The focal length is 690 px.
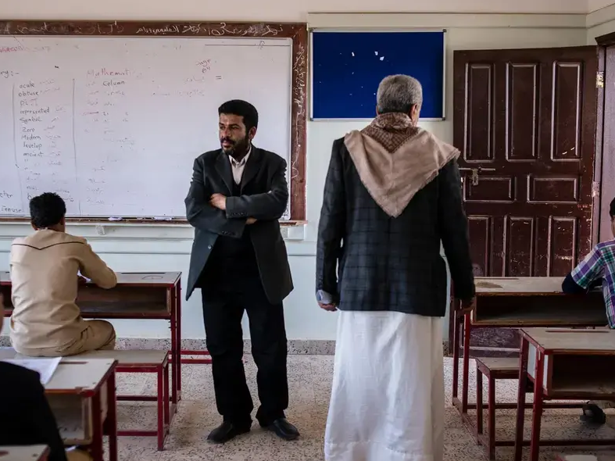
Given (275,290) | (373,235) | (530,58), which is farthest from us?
(530,58)

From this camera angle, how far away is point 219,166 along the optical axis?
10.0 feet

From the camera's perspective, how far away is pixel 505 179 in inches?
177

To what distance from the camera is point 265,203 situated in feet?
9.60

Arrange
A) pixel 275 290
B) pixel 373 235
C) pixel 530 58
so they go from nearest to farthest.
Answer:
1. pixel 373 235
2. pixel 275 290
3. pixel 530 58

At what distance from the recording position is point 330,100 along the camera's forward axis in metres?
4.49

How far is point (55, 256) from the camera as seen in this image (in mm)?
2640

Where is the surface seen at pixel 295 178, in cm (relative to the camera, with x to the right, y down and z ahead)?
(-8, -34, 451)

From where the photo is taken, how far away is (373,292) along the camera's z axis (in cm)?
237

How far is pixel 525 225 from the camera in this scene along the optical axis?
453cm

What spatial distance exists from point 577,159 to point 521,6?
104 centimetres

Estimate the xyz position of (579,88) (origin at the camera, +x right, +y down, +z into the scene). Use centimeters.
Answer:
(170, -89, 440)

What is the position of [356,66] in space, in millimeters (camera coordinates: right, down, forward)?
(315, -1054, 4471)

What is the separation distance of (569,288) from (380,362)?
117cm

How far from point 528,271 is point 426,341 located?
2420 millimetres

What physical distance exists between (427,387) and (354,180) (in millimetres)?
754

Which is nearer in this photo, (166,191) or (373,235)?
(373,235)

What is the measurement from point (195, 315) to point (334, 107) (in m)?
1.66

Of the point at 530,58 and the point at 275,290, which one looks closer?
the point at 275,290

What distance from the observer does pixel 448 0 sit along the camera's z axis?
14.7ft

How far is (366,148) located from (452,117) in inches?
90.3

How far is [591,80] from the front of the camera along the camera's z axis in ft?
14.4

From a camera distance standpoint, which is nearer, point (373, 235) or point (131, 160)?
point (373, 235)
